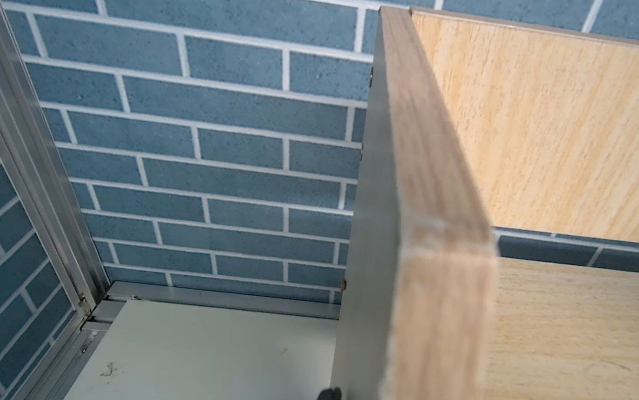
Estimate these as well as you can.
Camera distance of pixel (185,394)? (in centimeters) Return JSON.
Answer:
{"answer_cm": 41.0}
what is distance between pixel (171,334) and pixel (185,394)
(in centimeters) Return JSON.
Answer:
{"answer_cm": 7.6}
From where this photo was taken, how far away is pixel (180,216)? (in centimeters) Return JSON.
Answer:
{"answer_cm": 46.0}
